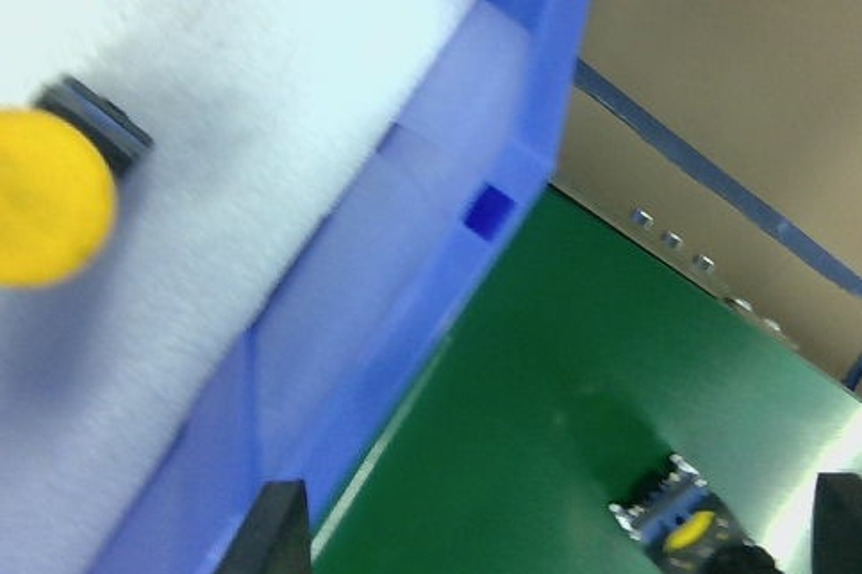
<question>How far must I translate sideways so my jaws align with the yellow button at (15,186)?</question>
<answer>left by 4.4 inches</answer>
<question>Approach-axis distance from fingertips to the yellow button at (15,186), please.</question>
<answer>~0.7 inches</answer>
